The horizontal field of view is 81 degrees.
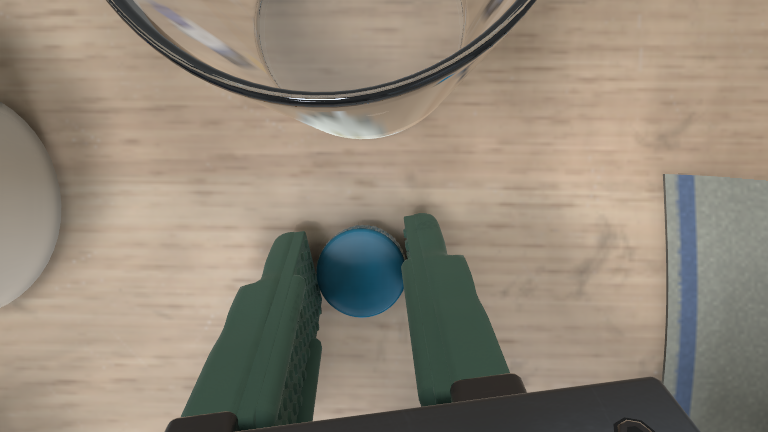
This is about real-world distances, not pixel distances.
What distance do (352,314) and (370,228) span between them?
29 mm

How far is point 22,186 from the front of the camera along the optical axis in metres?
0.142

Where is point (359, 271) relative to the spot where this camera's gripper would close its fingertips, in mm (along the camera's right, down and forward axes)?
(0, 3, -6)

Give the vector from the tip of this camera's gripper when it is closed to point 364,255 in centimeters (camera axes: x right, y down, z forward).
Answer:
(0.1, -0.2, -0.6)

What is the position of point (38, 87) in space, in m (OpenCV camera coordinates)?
(-0.121, -0.045, 0.158)

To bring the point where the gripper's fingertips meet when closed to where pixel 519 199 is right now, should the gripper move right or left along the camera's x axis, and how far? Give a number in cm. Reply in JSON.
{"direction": "right", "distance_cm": 5.5}

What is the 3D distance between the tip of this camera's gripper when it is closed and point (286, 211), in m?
0.032

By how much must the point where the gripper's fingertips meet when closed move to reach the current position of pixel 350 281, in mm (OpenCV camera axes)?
(-3, 7, -5)

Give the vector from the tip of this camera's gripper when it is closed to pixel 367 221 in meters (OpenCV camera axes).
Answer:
(0.002, -0.013, 0.006)

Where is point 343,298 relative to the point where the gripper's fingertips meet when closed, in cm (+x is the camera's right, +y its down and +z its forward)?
(-0.6, 1.2, -0.5)

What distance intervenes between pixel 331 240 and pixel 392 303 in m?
0.029

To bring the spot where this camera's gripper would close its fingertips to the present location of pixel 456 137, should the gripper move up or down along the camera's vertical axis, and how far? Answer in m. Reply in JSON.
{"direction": "up", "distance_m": 0.042}

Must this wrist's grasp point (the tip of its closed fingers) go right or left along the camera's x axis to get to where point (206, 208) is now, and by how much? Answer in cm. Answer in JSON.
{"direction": "left", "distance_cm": 5.5}

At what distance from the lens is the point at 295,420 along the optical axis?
10.5 centimetres

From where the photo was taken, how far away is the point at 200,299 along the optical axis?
16.2 centimetres

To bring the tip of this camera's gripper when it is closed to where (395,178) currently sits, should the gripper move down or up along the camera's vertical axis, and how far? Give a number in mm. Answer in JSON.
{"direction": "up", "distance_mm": 28}

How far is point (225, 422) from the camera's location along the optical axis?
0.254 ft

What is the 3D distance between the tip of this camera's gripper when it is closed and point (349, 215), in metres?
0.017

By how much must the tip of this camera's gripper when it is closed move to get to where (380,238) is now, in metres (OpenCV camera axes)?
(0.007, -0.007, -0.007)

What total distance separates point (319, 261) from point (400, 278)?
0.027 m
